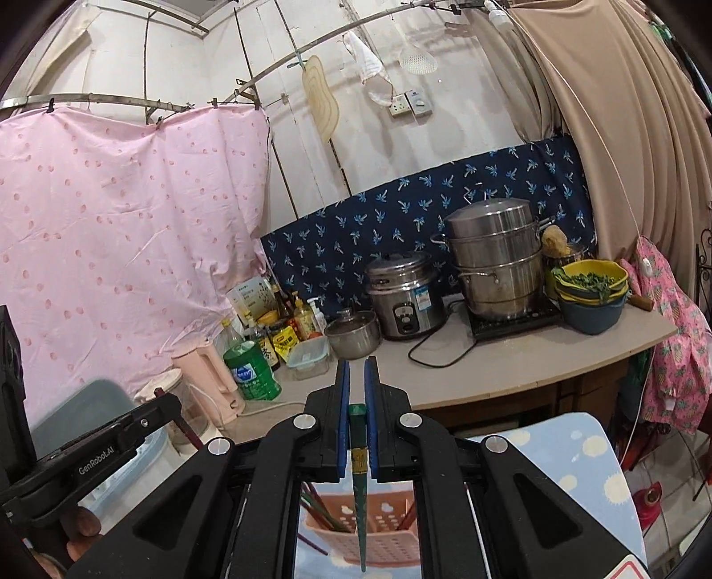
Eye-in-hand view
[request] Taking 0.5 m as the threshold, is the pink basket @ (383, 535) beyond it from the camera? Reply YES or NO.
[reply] NO
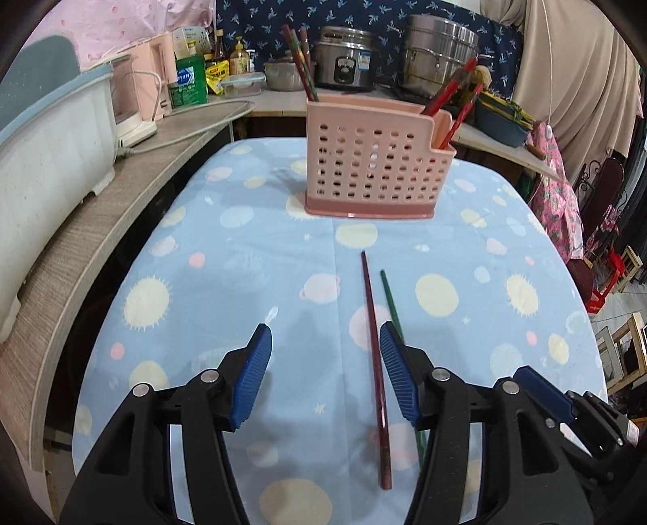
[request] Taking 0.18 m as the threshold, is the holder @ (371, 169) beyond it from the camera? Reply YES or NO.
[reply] YES
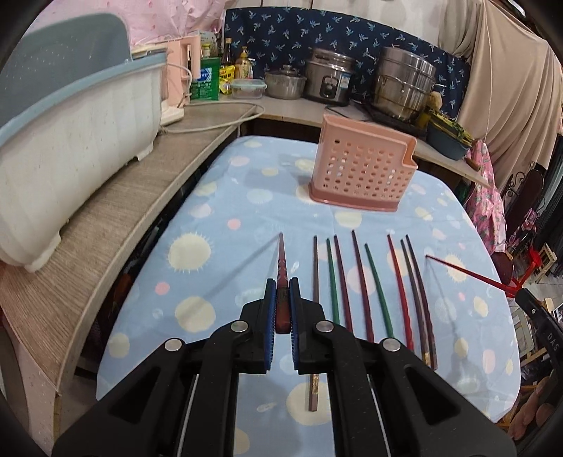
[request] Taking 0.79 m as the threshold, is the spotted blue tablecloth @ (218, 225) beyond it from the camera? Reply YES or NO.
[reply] NO
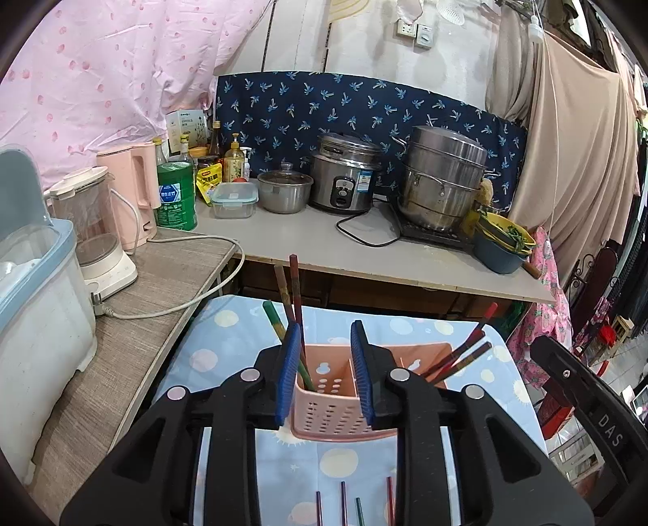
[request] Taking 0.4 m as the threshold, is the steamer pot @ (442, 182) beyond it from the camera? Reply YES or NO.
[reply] YES
